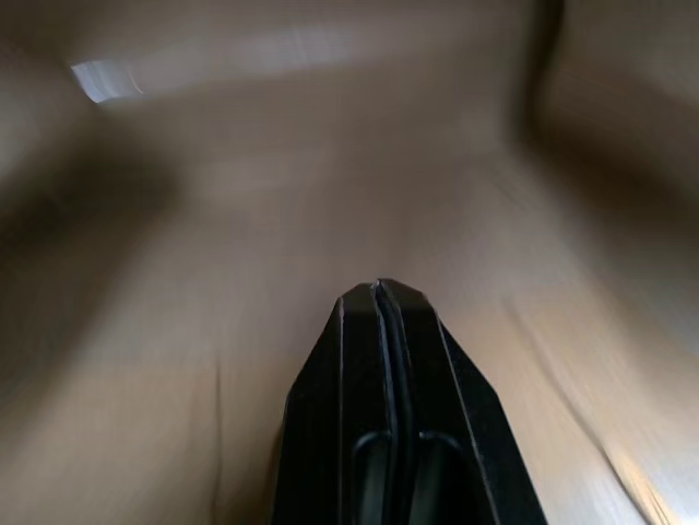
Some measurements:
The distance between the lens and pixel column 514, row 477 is 2 in.
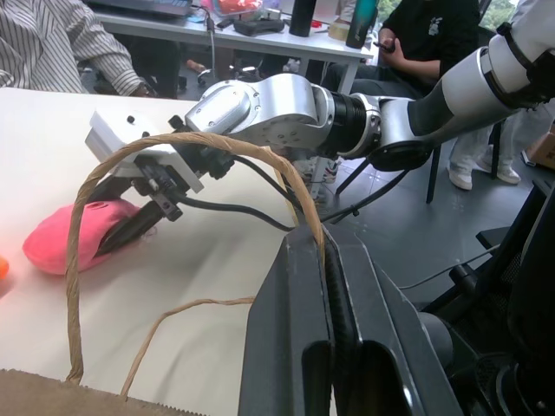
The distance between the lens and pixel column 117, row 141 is 11 in.
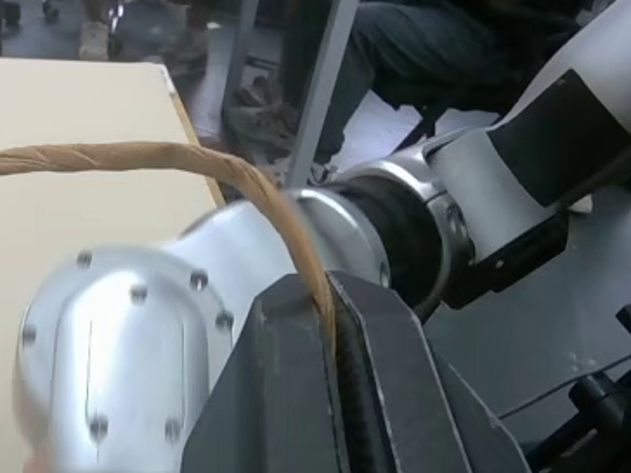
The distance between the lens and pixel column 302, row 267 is 3 in.
